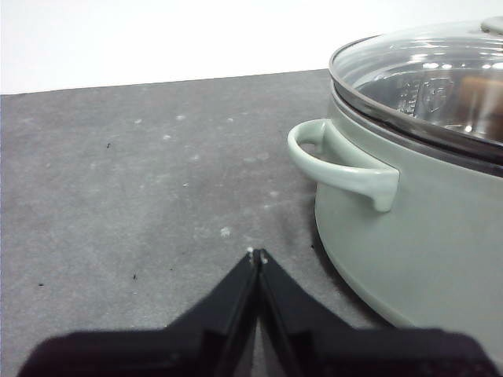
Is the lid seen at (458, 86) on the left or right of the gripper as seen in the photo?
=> Right
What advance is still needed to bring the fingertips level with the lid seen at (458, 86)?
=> 0.207 m
